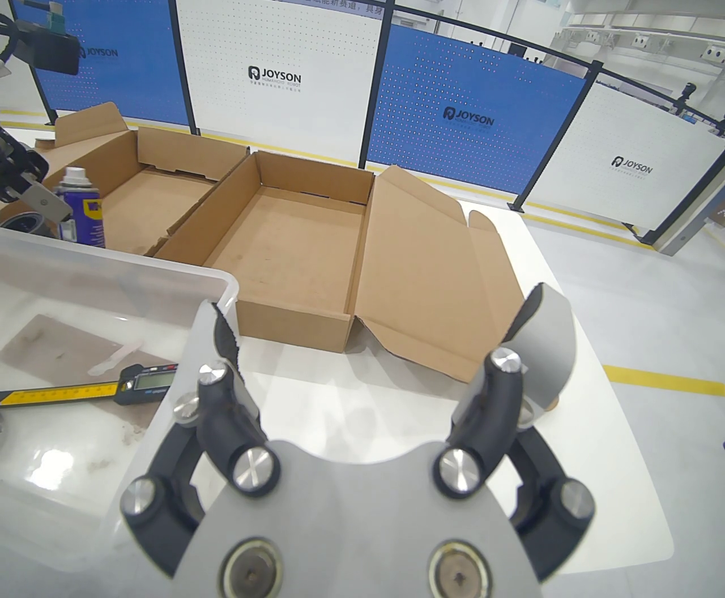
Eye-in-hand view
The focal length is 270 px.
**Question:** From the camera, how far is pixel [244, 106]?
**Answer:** The depth is 216.7cm.

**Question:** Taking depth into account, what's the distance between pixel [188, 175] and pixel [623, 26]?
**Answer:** My estimate is 370.3cm.

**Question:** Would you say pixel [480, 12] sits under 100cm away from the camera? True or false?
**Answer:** False

